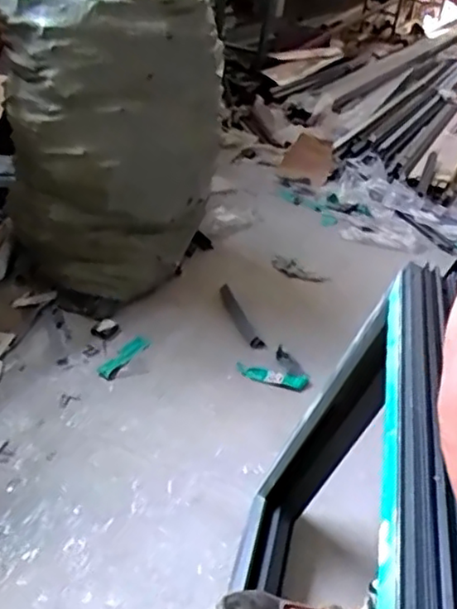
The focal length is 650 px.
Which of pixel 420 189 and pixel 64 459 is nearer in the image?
pixel 64 459

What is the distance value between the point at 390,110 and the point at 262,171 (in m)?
0.874

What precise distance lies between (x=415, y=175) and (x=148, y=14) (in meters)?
1.297

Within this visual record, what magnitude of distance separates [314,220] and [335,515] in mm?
1096

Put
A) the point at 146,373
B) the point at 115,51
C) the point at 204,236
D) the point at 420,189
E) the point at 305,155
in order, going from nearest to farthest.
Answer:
1. the point at 115,51
2. the point at 146,373
3. the point at 204,236
4. the point at 420,189
5. the point at 305,155

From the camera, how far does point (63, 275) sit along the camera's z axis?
1.463m

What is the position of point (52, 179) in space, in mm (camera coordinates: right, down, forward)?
(-378, -270, 1385)

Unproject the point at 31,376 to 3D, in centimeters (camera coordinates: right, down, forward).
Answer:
(-36.1, 13.2, 120.1)

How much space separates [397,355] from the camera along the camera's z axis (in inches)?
22.82

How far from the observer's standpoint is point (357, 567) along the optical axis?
0.979 meters

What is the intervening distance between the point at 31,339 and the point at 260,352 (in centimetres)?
46.0

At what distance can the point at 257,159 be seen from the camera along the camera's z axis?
219.1 centimetres

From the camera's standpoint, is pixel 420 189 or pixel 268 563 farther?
pixel 420 189

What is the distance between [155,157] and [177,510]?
0.668 meters

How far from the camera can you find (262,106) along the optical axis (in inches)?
96.64

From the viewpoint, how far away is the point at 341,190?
2.003 m

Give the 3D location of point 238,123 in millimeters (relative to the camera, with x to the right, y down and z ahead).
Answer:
(39, -688, 2428)

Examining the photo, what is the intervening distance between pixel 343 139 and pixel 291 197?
1.575 feet

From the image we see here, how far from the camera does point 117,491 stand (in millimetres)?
1004

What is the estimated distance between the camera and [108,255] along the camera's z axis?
4.643ft

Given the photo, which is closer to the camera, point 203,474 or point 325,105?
point 203,474

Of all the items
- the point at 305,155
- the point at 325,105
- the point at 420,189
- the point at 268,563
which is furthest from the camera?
the point at 325,105

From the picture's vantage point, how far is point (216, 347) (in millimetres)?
1331
